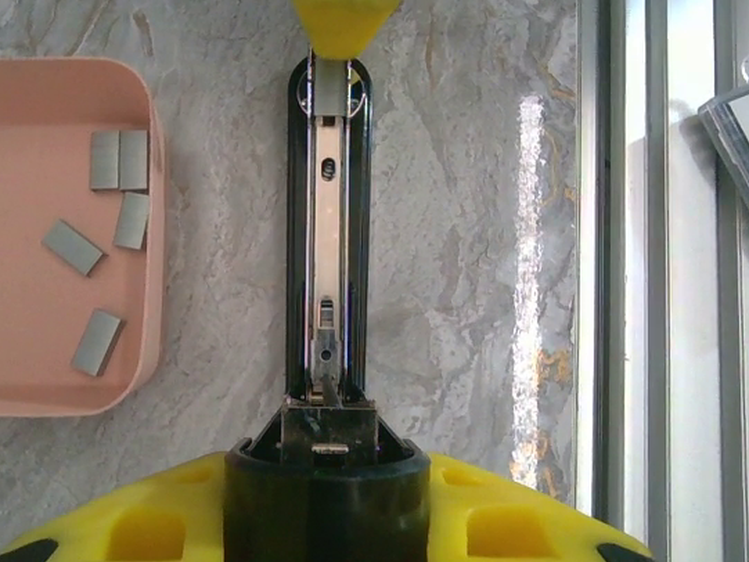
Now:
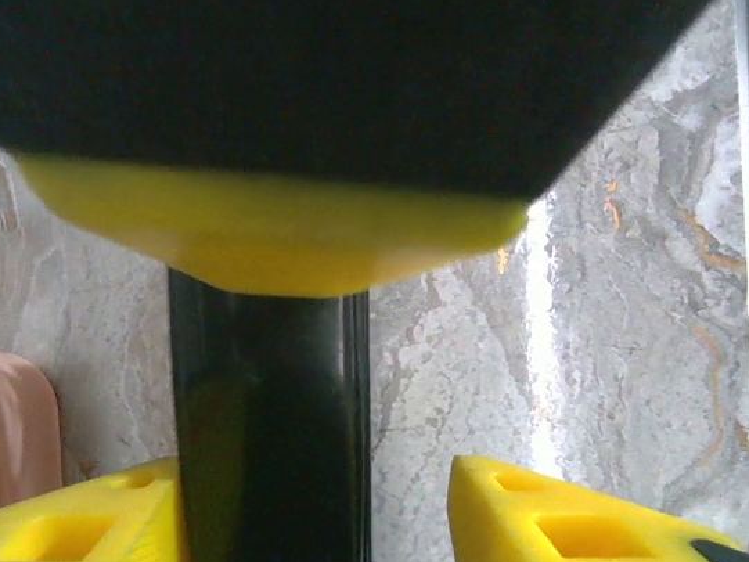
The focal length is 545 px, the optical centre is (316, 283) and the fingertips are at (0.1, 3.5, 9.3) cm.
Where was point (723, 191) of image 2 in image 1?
[565, 55]
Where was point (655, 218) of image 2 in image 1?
[523, 68]
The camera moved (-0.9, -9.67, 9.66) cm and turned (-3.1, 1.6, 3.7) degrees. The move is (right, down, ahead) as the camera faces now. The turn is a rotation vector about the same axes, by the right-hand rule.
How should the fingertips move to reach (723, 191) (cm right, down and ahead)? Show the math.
Same point in image 1: (565, 55)
Lens distortion: small
Corrected for the turn = (565, 55) rotated by (3.1, -1.6, -3.7) degrees = (537, 7)
Parallax in x = 537 - 723 = -186 px
Pixels from centre = 537 - 316 = 221 px
Depth = (focal length * move right - pixels from centre * move ahead) / parallax = (545 * (-0.9) - 221 * 9.66) / (-186) = (-490.5 - 2134.86) / (-186) = -2625.36 / (-186) = 14.1 cm
Right of the camera: about 10.7 cm
Down from the camera: about -2.4 cm
Offset = (right, down, depth) - fingertips = (10.7, -2.4, 14.1) - (0.1, 3.5, 9.3) = (10.6, -5.9, 4.8) cm
Would closing now pinch that exact spot? no
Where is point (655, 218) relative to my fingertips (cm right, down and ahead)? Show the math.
Same point in image 1: (523, 68)
Lens distortion: small
Corrected for the turn = (523, 68) rotated by (3.1, -1.6, -3.7) degrees = (495, 23)
Parallax in y = 23 - 218 = -195 px
Pixels from centre = 23 - 283 = -260 px
Depth = (focal length * move down - pixels from centre * move ahead) / parallax = (545 * (-9.67) - (-260) * 9.66) / (-195) = (-5270.15 - (-2511.6)) / (-195) = -2758.55 / (-195) = 14.1 cm
Right of the camera = (x - centre x) * depth / focal length = (655 - 316) * 14.1 / 545 = 8.8 cm
Down from the camera = (y - centre y) * depth / focal length = (218 - 283) * 14.1 / 545 = -1.7 cm
Offset = (right, down, depth) - fingertips = (8.8, -1.7, 14.1) - (0.1, 3.5, 9.3) = (8.7, -5.2, 4.8) cm
Would closing now pinch that exact spot? no
